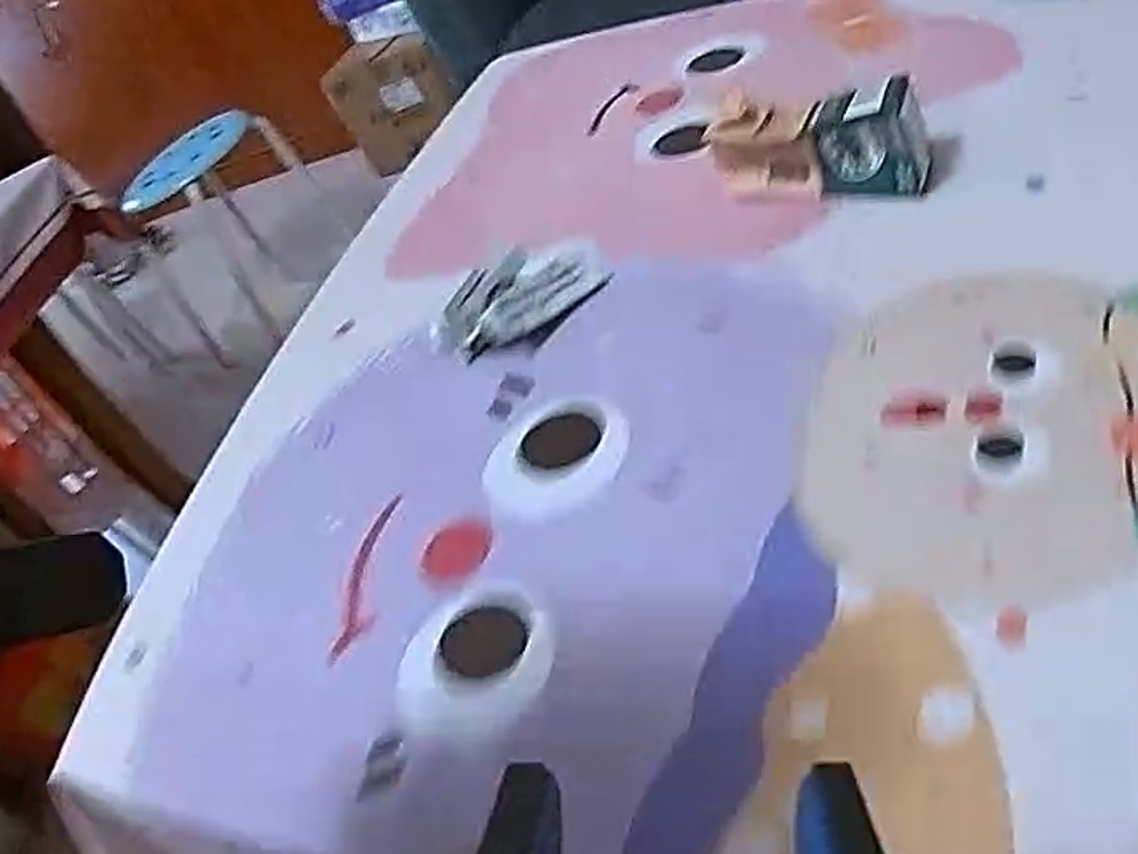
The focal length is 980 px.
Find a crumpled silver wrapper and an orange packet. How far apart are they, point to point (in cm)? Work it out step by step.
Crumpled silver wrapper: at (517, 296), depth ≈ 48.6 cm
Orange packet: at (765, 152), depth ≈ 46.4 cm
Offset in the image plane ≈ 14.4 cm
Depth offset = 48.6 - 46.4 = 2.2 cm
Total distance = √(offset in the image plane² + depth offset²) = √(14.4² + 2.2²) = 14.6 cm
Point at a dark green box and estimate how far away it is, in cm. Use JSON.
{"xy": [873, 136], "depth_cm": 43.7}
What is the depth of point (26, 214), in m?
0.996
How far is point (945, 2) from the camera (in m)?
0.581
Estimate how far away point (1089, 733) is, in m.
0.267
